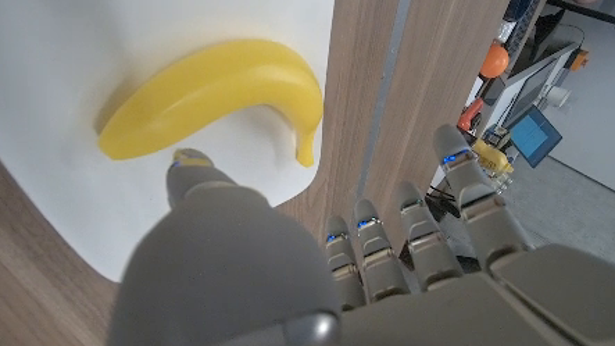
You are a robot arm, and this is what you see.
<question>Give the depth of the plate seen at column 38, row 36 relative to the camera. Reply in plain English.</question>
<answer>The photo places the plate seen at column 38, row 36 at a depth of 14.2 cm.</answer>
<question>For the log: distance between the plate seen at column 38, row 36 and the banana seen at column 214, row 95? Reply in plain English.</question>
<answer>Straight-line distance, the plate seen at column 38, row 36 to the banana seen at column 214, row 95: 7.6 cm.</answer>
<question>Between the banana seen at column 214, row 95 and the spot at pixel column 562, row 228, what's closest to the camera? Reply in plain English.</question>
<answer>Between the banana seen at column 214, row 95 and the spot at pixel column 562, row 228, the one closer to the camera is the banana seen at column 214, row 95.</answer>
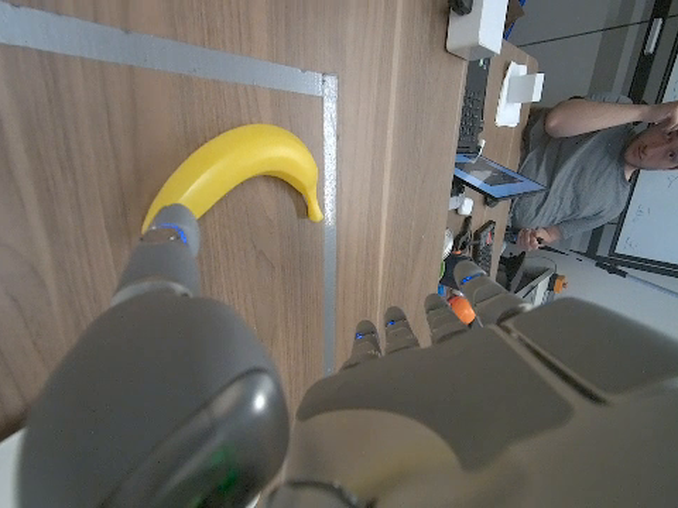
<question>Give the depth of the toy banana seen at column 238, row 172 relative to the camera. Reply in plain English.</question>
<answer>The photo places the toy banana seen at column 238, row 172 at a depth of 23.6 cm.</answer>
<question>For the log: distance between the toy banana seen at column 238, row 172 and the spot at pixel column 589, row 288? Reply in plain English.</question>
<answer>Straight-line distance, the toy banana seen at column 238, row 172 to the spot at pixel column 589, row 288: 234.7 cm.</answer>
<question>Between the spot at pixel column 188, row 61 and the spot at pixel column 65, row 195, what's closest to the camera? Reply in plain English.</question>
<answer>Between the spot at pixel column 188, row 61 and the spot at pixel column 65, row 195, the one closer to the camera is the spot at pixel column 65, row 195.</answer>
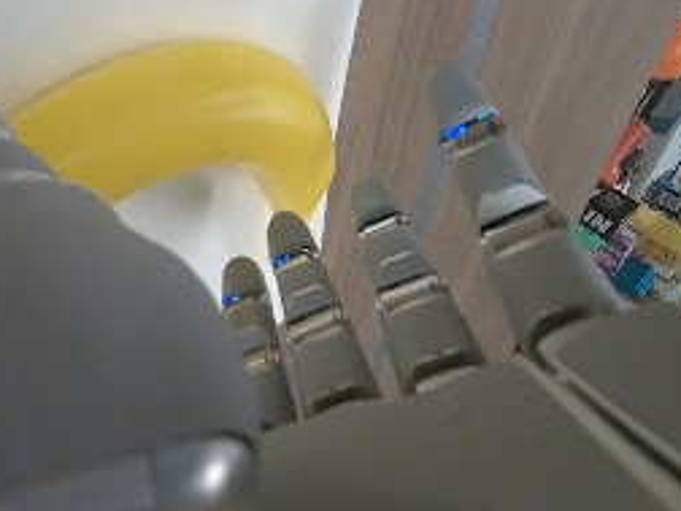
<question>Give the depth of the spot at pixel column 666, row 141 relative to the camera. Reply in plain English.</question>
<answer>The photo places the spot at pixel column 666, row 141 at a depth of 135.2 cm.</answer>
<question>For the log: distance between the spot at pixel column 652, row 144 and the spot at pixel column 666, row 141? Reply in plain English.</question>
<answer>Straight-line distance, the spot at pixel column 652, row 144 to the spot at pixel column 666, row 141: 5.5 cm.</answer>
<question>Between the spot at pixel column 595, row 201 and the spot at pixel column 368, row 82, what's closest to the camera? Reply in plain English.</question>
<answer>Between the spot at pixel column 595, row 201 and the spot at pixel column 368, row 82, the one closer to the camera is the spot at pixel column 368, row 82.</answer>
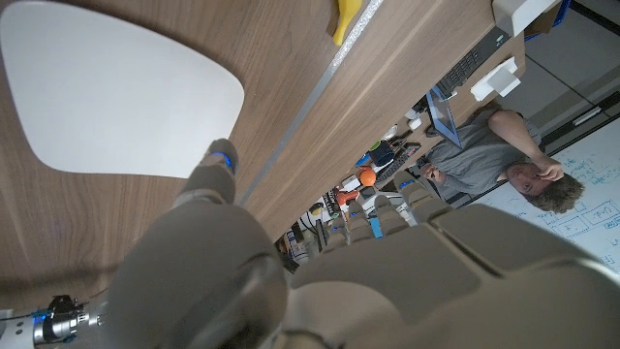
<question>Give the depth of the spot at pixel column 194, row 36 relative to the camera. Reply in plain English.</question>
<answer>The photo places the spot at pixel column 194, row 36 at a depth of 24.3 cm.</answer>
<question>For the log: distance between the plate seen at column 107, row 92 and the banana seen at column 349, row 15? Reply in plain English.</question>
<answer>Straight-line distance, the plate seen at column 107, row 92 to the banana seen at column 349, row 15: 29.9 cm.</answer>
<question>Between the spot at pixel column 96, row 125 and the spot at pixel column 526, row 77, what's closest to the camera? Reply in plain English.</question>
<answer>Between the spot at pixel column 96, row 125 and the spot at pixel column 526, row 77, the one closer to the camera is the spot at pixel column 96, row 125.</answer>
